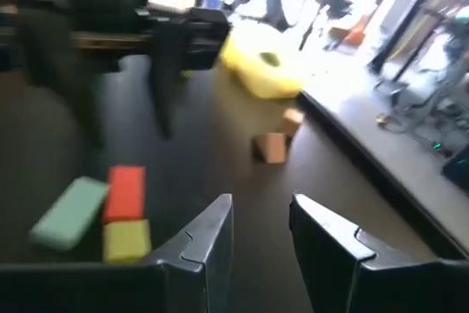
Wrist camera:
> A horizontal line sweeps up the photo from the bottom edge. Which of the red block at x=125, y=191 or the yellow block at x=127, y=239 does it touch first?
the yellow block
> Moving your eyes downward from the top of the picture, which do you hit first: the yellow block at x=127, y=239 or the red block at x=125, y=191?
the red block
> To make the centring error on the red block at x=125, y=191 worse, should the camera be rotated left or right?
right
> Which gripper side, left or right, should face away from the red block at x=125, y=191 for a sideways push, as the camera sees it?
right
